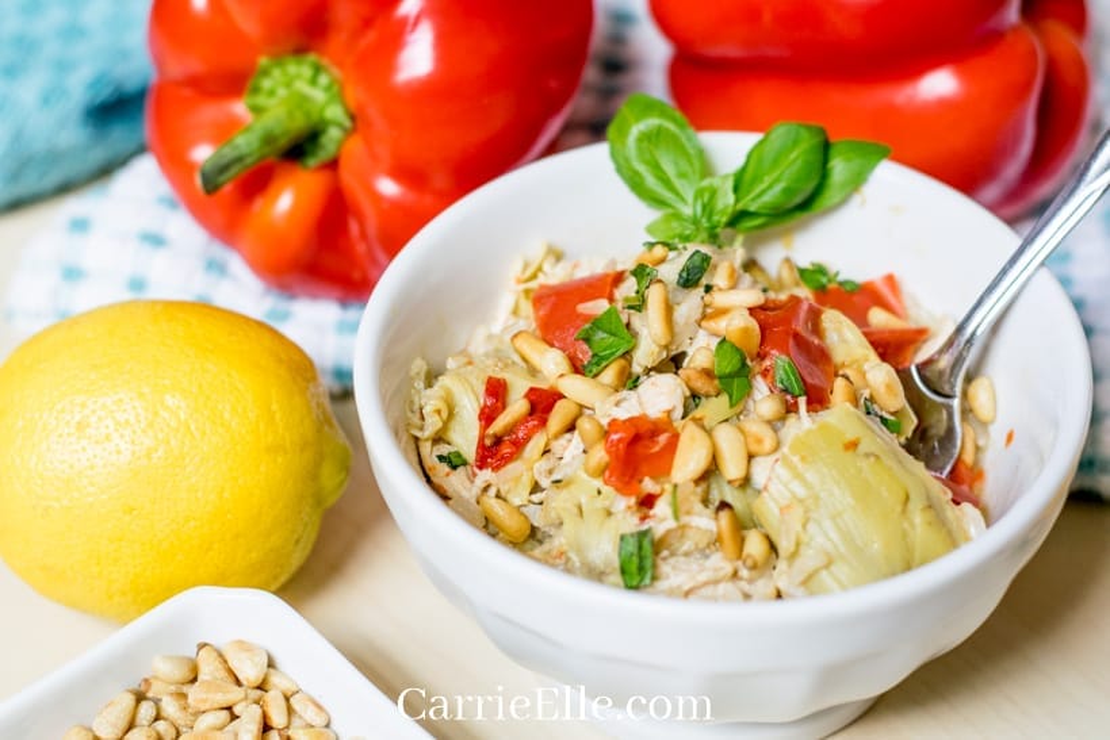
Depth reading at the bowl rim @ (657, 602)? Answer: approx. 35 cm
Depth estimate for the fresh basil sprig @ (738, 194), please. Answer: approx. 45 cm
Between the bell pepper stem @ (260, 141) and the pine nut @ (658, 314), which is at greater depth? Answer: the bell pepper stem
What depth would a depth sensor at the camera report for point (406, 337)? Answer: approx. 43 cm
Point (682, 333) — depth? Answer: approx. 42 cm
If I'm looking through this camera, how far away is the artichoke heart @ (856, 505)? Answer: approx. 38 cm
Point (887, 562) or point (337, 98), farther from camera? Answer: point (337, 98)
